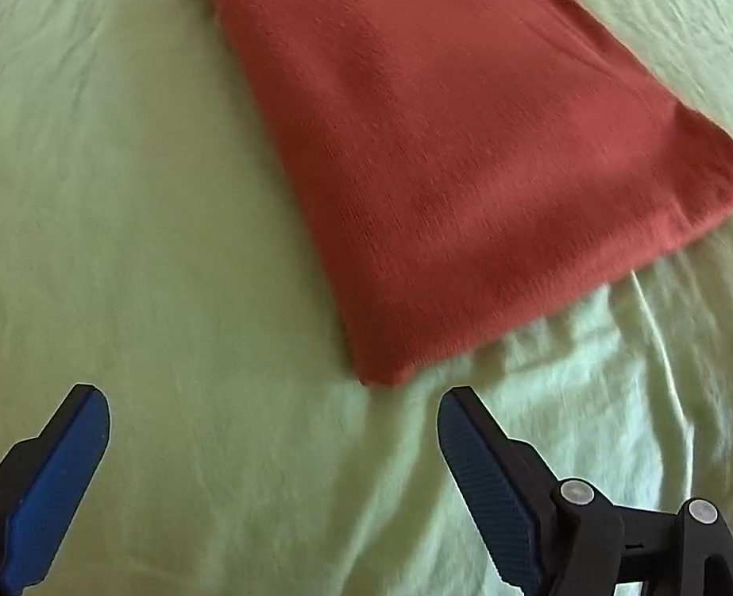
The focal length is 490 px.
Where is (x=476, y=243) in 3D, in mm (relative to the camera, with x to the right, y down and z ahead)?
(40, -19, 174)

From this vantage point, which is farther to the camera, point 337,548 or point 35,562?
point 337,548

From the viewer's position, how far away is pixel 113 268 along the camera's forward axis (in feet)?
0.619

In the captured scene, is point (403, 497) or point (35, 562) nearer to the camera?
point (35, 562)

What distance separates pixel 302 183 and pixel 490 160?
76 mm

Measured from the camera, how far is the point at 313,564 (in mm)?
154

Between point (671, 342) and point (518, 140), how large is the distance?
4.64 inches

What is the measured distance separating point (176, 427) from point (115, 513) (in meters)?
0.042

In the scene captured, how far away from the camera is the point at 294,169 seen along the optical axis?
190 mm

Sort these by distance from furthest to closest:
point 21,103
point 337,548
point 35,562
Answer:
point 21,103, point 337,548, point 35,562

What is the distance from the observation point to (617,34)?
0.281m

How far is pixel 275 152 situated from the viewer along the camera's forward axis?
0.217m

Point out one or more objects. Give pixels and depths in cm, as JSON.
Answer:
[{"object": "rust-red knit garment", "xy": [450, 115], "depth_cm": 19.3}, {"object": "light green sheet", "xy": [44, 234], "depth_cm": 19.1}]

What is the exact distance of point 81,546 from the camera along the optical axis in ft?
0.476

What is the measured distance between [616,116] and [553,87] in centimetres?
3.5

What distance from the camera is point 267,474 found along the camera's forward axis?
16.5cm

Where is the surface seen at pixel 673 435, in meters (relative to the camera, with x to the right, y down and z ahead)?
(0.140, 0.063, 0.182)

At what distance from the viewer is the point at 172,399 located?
171mm
